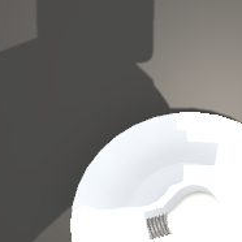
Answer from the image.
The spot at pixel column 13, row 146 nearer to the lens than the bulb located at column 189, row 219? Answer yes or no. No.
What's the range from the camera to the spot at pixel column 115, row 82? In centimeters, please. It's 23.9 cm away.
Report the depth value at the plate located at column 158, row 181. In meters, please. Roughly 0.235 m from the viewpoint.
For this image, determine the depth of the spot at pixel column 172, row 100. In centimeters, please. It's roughly 23.5 cm from the lens.
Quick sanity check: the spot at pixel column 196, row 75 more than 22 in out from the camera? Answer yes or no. No.
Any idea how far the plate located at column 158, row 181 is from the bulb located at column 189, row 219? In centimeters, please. I'd say 3.7 cm.
